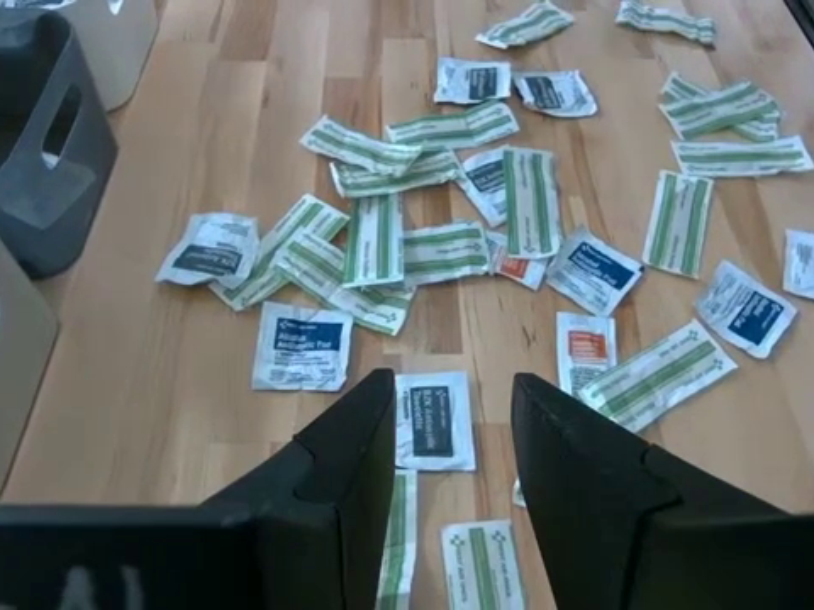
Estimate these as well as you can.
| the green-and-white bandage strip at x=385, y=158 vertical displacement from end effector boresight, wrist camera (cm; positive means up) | 2.5 |
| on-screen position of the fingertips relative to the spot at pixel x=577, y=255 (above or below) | below |
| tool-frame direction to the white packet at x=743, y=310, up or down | down |
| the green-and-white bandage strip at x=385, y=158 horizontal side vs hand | left |
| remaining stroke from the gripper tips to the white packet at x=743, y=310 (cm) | 20.4 |
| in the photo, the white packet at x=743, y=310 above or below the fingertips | above |
